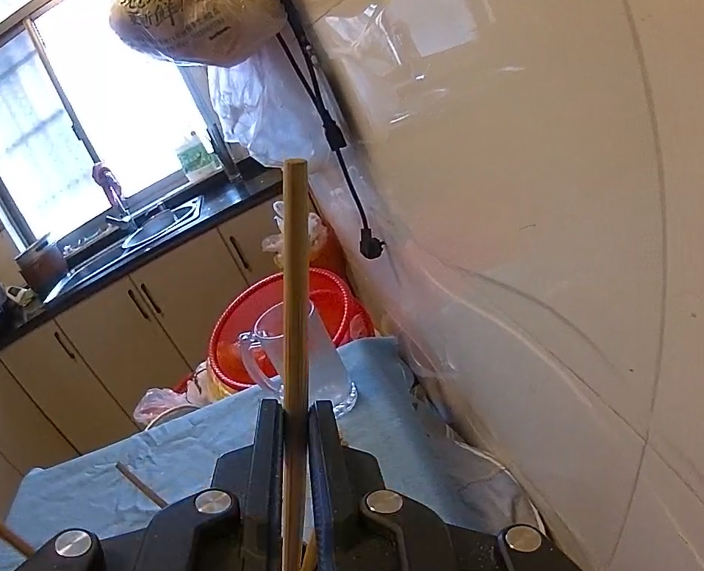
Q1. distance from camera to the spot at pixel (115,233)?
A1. The estimated depth of the spot at pixel (115,233) from the camera is 1.88m.

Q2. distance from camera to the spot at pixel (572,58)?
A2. The estimated depth of the spot at pixel (572,58) from the camera is 0.17m.

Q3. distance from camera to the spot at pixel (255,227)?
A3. The estimated depth of the spot at pixel (255,227) from the camera is 1.54m.

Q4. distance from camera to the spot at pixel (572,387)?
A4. The estimated depth of the spot at pixel (572,387) from the camera is 0.32m.

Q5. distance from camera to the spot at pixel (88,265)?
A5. The estimated depth of the spot at pixel (88,265) from the camera is 1.70m.

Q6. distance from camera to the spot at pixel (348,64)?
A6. The estimated depth of the spot at pixel (348,64) from the camera is 0.46m.

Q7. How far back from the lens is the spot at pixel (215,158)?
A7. The spot at pixel (215,158) sits 1.95m from the camera.

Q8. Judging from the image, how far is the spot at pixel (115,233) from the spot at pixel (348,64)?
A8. distance from the spot at pixel (115,233) to the spot at pixel (348,64) is roughly 1.79m

